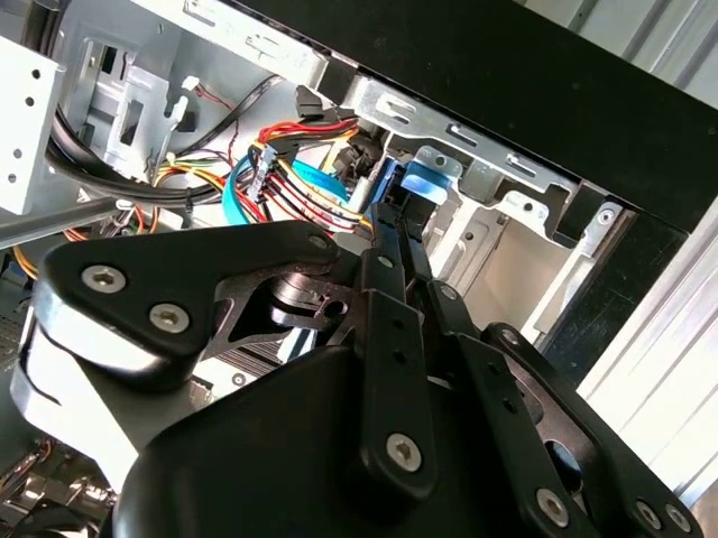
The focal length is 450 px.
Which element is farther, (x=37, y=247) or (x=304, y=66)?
(x=37, y=247)

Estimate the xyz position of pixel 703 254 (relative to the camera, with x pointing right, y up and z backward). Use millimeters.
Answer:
(251, 8, -318)

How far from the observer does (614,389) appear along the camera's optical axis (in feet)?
1.166

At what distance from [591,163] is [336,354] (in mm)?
106

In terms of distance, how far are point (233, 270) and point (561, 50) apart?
116 millimetres

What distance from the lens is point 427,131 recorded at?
0.479 ft

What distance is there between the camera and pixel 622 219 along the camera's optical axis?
0.485 feet

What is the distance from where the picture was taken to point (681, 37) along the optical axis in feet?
0.922

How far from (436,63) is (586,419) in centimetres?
10.6

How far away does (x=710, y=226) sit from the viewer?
31.2cm

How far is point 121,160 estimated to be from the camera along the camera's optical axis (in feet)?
0.878

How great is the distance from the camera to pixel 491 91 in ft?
0.445

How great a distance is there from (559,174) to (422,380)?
10.0 cm

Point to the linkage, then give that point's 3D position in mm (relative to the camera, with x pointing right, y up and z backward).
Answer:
(393,371), at (6, -19, -79)

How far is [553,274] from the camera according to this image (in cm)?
16.7

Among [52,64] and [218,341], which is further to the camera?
[52,64]

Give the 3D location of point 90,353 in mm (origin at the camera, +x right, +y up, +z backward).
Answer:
(-41, -13, -68)
